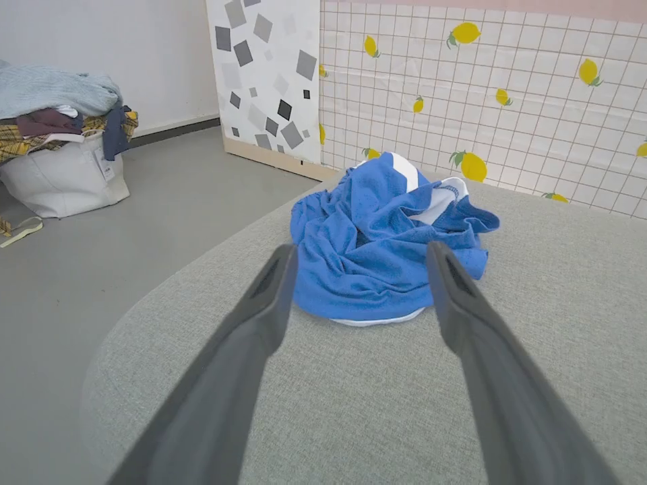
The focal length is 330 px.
For the log: distance between the garment at (384, 242) and the surface at (108, 381)?
=> around 9.5 in
How far is the surface at (324, 124) to the surface at (216, 411)?
=> around 48.4 in
Depth estimate for the garment at (384, 242), please.
=> around 11.2 in
How far is the surface at (324, 124) from where the picture was taken?
=> around 47.2 in
Determine whether the surface at (163, 197) or the surface at (52, 451) is closer to the camera.
=> the surface at (52, 451)
What distance separates the surface at (108, 381) from the camera?
=> around 10.2 in
Give me the direct distance from the surface at (373, 302) to the surface at (52, 451).
=> around 26.3 in
Find out if the surface at (278, 224) is farther than 10 in from the camera
(Y/N)
=> Y
